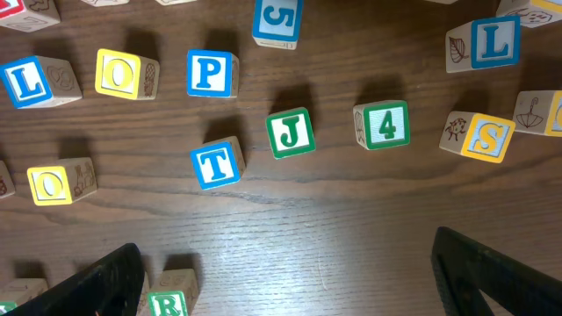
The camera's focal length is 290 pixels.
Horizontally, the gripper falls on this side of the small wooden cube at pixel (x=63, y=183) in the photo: right
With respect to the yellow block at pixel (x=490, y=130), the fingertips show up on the left side of the frame.
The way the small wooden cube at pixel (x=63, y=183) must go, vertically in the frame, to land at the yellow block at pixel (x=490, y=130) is up.
